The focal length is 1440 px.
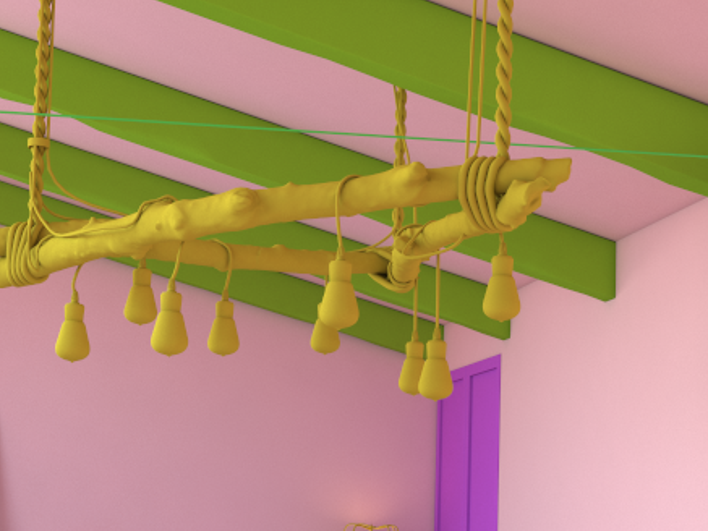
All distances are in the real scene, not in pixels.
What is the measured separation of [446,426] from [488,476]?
1.22m

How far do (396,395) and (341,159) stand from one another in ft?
12.9

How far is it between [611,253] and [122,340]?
4336 millimetres

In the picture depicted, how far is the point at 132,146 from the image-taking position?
8024 millimetres

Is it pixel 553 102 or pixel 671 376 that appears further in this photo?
pixel 671 376

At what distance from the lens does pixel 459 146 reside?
629 cm

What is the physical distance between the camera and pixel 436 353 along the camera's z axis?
4173 millimetres

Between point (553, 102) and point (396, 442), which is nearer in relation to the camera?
point (553, 102)

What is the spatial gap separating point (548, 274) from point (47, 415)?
4453mm

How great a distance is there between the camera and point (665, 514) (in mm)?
6139

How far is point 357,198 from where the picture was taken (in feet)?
12.3

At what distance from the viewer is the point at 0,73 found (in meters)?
6.59

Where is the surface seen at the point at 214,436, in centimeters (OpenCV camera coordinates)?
(-99, 121, 1017)

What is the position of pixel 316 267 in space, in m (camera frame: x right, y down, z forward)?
(-0.12, 0.01, 4.86)

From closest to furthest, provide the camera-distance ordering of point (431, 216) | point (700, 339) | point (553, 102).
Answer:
point (553, 102)
point (700, 339)
point (431, 216)

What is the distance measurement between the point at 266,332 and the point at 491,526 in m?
2.38

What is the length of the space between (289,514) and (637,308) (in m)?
4.26

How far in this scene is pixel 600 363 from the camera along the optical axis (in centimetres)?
709

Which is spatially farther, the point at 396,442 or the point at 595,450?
the point at 396,442

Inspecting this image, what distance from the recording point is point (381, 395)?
10424 millimetres

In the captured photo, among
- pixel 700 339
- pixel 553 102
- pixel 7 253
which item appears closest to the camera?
pixel 7 253

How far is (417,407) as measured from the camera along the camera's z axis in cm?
1045

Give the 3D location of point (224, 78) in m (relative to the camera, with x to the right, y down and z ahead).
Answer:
(-0.56, -0.81, 6.35)
